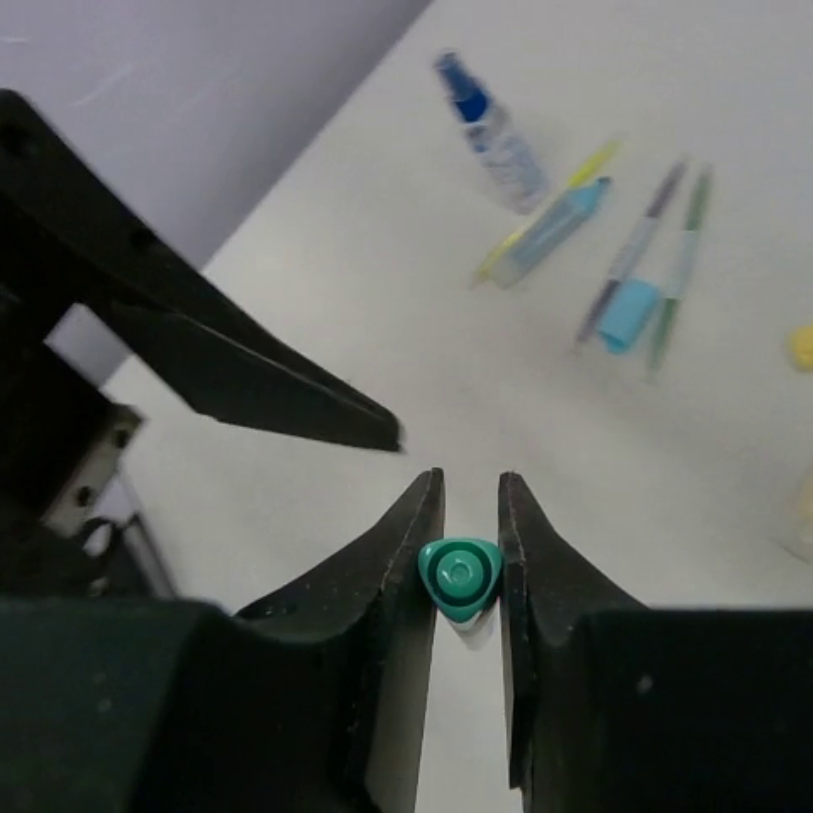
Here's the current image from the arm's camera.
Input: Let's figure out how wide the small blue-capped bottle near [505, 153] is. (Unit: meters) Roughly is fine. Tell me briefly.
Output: The true width of the small blue-capped bottle near [505, 153] is 0.03 m.
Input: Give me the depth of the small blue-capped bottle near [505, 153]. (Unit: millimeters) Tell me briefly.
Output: The small blue-capped bottle near [505, 153] is at a depth of 430 mm.
